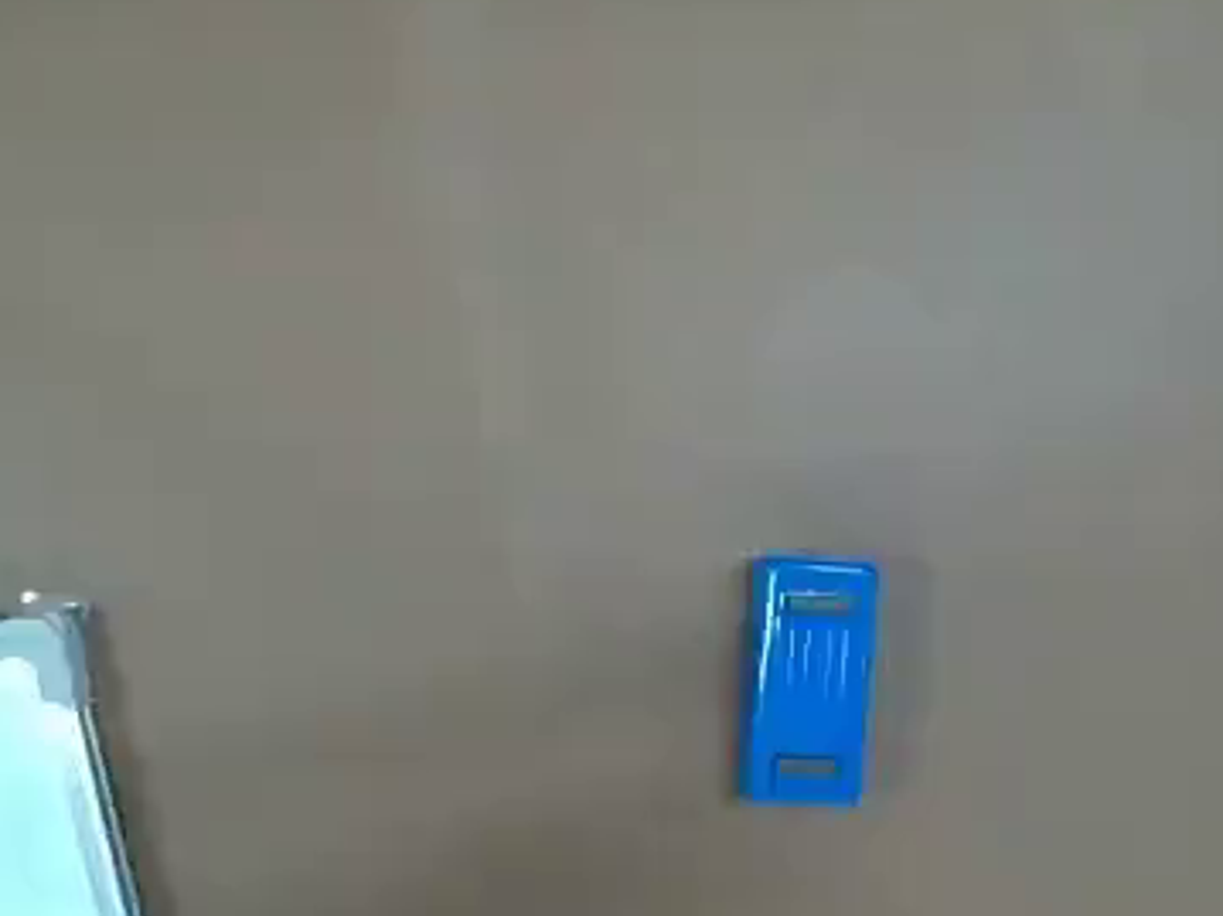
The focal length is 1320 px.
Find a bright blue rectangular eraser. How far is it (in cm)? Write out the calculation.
Pixel: (815, 604)
Endpoints: (804, 800), (817, 556)
Span in the image = sqrt((817 - 804)**2 + (800 - 556)**2) = 244 px
True span ~ 10.7 cm
Depth = focal length * true span / span in the image = 1320 * 10.7 / 244 = 57.9 cm
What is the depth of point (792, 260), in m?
0.588
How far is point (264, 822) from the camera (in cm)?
61.7
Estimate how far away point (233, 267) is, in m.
0.592
